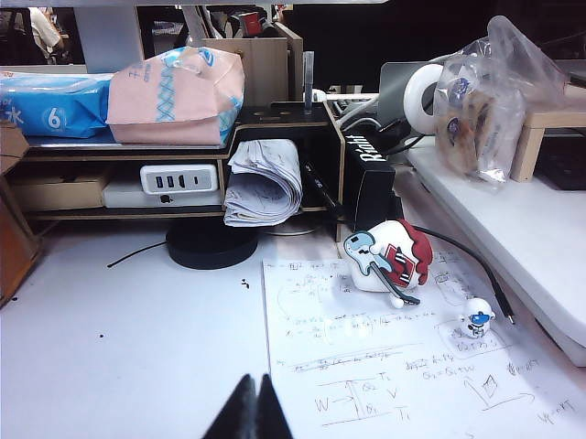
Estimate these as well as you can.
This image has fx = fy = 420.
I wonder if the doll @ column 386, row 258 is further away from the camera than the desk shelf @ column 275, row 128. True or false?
False
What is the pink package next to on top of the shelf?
The pink package is next to a blue package with a 6 on it.
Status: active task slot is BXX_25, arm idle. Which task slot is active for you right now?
Task slot BXX_25
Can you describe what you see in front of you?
I see a white desk with handwritten notes and diagrams on it, along with a red, white and blue figure and a smaller blue and white one. At the back, a low shelf holds a rolled-up bundle of paper and a white power strip, with a blue package and a pink one on top. On the right there is a raised white surface with a clear plastic bag on it.
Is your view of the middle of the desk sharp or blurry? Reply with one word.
Sharp
